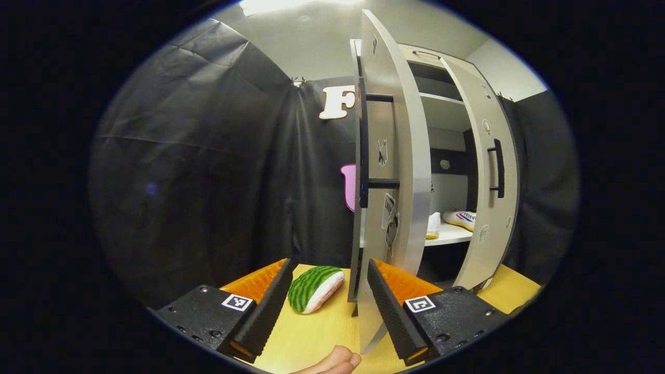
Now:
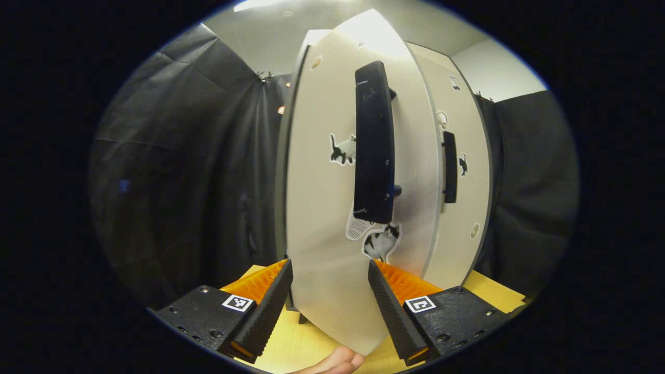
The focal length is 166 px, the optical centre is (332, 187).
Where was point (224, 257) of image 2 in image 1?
[267, 257]
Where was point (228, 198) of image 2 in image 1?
[275, 200]
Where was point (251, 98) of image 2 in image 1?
[290, 103]
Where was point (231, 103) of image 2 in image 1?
[272, 108]
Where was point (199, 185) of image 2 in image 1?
[245, 187]
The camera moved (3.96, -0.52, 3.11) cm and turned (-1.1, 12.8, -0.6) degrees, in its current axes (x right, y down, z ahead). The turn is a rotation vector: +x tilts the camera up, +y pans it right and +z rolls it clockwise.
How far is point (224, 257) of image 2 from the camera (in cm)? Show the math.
In image 1: (267, 257)
Lens distortion: too large to triangulate
Estimated depth ≈ 63.1 cm
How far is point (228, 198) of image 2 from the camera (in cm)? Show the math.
In image 1: (275, 200)
Lens distortion: too large to triangulate
Estimated depth ≈ 70.0 cm
